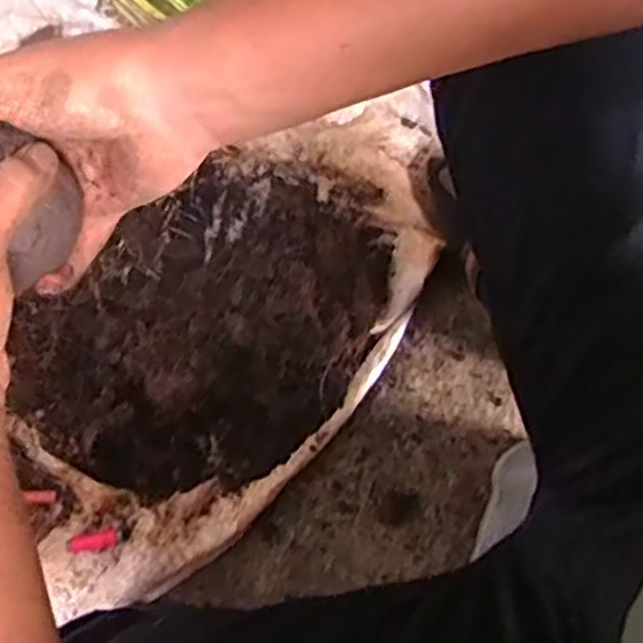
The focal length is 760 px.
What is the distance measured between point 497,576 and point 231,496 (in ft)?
1.11

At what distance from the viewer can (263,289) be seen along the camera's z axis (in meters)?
0.77

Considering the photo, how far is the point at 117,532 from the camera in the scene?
0.76 metres

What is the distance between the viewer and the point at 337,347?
793mm

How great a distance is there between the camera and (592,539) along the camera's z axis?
0.51 m

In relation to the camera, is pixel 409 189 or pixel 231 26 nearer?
pixel 231 26

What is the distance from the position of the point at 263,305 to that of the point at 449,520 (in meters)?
0.29

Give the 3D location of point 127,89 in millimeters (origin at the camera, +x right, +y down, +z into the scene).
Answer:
(-80, -96, 302)

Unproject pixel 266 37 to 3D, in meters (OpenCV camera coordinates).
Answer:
(-0.022, -0.117, 0.301)

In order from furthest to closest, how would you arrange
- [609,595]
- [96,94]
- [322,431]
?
[322,431] > [609,595] > [96,94]

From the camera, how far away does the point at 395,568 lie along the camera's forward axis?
2.575ft

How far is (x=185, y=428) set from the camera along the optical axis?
79.8 cm

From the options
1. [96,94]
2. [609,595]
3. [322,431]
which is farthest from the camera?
[322,431]

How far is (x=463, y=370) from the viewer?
82.0 cm

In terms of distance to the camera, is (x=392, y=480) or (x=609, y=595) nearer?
(x=609, y=595)

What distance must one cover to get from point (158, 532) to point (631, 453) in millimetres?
461

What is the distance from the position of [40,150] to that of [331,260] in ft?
1.61

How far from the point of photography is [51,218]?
340 mm

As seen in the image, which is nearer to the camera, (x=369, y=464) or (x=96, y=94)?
(x=96, y=94)

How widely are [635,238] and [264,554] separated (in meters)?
0.53

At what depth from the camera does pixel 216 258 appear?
2.688ft

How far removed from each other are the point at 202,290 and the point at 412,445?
276mm

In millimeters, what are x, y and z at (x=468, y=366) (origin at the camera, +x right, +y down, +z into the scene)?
(156, 46, 822)
